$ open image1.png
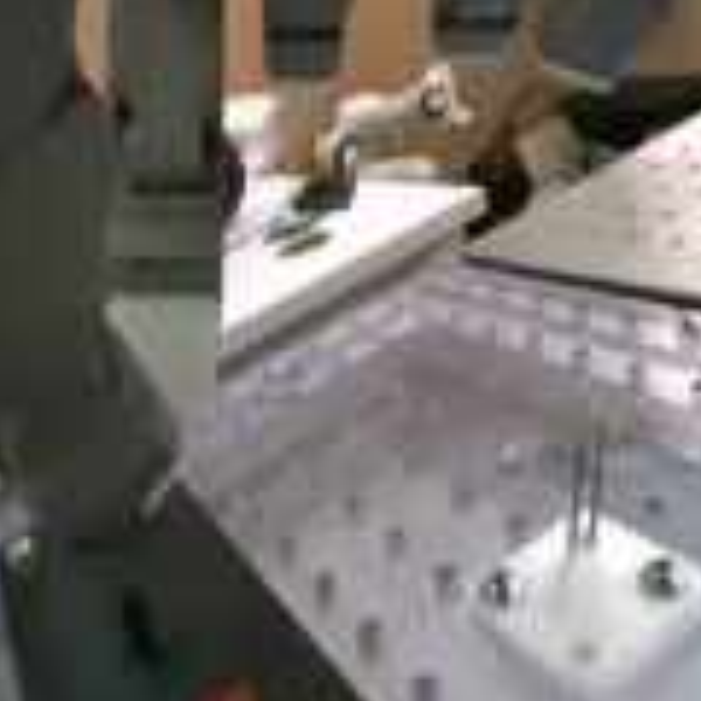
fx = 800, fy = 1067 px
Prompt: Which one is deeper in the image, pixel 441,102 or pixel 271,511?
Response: pixel 441,102

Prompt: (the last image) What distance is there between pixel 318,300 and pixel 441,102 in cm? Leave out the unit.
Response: 224.7

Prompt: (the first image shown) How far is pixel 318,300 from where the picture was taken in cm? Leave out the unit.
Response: 72.1

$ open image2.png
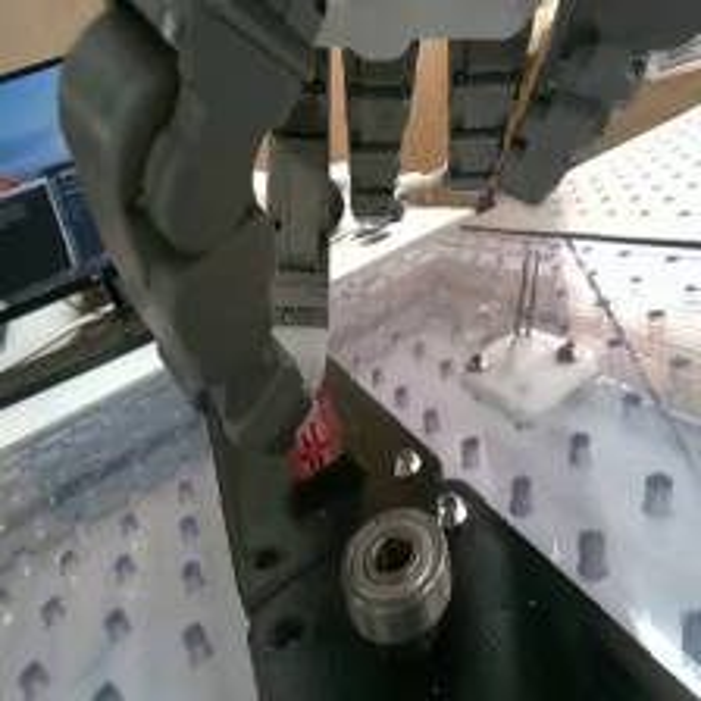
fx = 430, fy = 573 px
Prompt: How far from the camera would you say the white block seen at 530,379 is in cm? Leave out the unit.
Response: 16.2

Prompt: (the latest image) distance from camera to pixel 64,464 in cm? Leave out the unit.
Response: 26.0

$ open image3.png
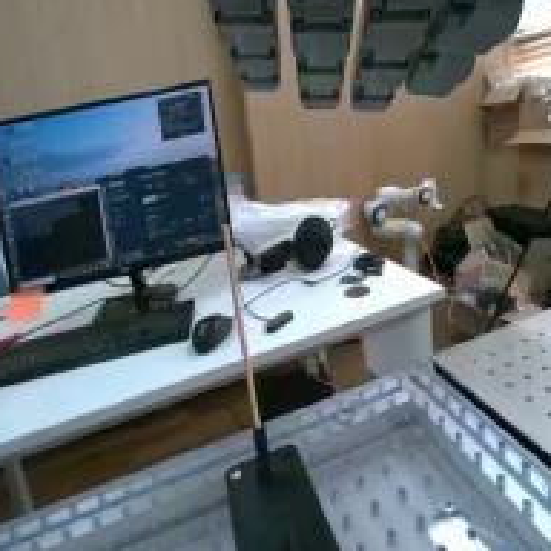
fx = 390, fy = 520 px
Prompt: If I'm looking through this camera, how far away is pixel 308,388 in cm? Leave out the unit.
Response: 113.8

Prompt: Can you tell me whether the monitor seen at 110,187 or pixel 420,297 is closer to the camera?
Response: pixel 420,297

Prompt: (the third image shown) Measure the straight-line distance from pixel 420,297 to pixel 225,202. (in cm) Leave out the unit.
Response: 51.2

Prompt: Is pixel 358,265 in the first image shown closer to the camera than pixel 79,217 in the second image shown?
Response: Yes.

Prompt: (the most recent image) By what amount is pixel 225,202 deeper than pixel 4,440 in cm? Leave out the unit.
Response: 37.6

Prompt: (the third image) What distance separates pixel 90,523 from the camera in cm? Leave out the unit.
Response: 36.2

